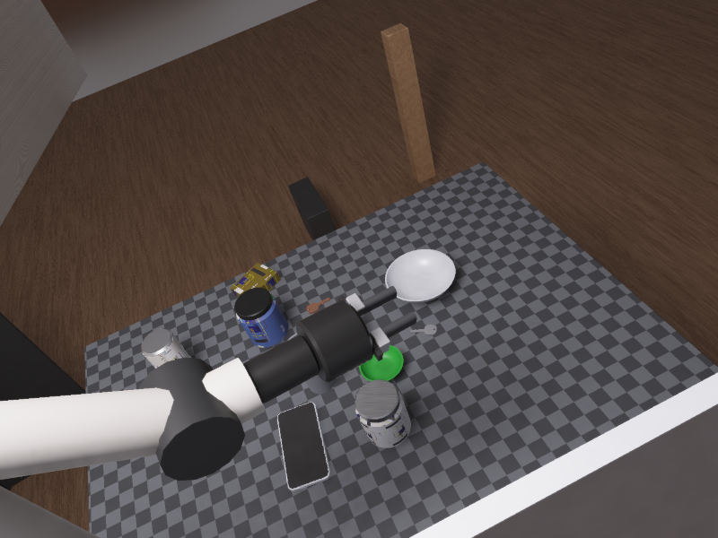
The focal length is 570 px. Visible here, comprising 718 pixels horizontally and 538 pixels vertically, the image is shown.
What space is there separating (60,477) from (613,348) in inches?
81.69

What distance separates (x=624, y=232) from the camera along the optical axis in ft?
7.558

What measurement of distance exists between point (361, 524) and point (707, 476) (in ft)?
1.662

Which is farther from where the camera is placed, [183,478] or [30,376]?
[30,376]

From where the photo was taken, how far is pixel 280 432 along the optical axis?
100.7 centimetres

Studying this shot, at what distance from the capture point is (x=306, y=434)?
0.992 metres

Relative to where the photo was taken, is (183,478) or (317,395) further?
(317,395)

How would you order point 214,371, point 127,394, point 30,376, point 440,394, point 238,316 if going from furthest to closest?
point 30,376 → point 238,316 → point 440,394 → point 214,371 → point 127,394

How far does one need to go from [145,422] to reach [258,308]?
0.573 metres

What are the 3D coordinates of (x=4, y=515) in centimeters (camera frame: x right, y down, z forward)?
(-31.9, 22.2, 51.0)

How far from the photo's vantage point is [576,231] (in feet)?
7.779

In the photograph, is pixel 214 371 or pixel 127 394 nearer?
pixel 127 394

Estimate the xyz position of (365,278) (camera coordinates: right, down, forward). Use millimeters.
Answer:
(15, 21, 1233)

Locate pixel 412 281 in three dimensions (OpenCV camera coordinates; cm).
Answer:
(11.2, 2.5, 118.8)

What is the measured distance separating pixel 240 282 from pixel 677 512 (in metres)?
0.948

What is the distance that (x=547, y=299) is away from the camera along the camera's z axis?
3.524 ft

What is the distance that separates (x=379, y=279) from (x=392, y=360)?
8.67 inches

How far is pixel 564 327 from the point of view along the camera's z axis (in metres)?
1.023

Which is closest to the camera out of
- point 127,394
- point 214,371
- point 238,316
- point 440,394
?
point 127,394

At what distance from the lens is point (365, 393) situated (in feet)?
2.998

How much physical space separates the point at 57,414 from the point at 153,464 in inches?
23.72

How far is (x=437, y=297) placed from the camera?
1115 mm

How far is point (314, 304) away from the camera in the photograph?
1212mm
